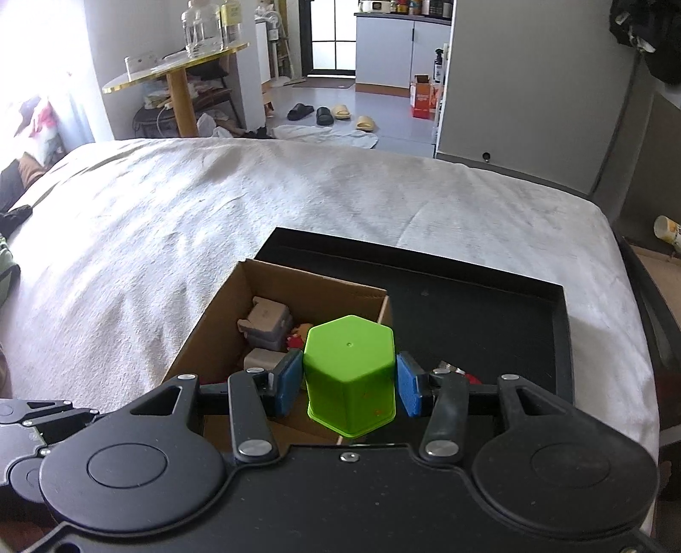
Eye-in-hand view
Question: Tell me whether point (533, 513) is closer to the camera than point (311, 49). Return a boolean.
Answer: true

Question: What is the distance between the camera and point (330, 89)? (Unit: cm)
Answer: 252.7cm

Question: I'd like the distance from the camera to point (266, 434). (Unit: cm)
Answer: 6.2cm

Question: How far is point (270, 258) to point (330, 89)? (Unit: cm)
Answer: 271.3cm

Question: Identify whichever of point (270, 258) and point (370, 451) lies farther from the camera.
Answer: point (270, 258)

Question: Tell me the distance between the camera and point (419, 154). (Unit: cm)
Answer: 166.8cm

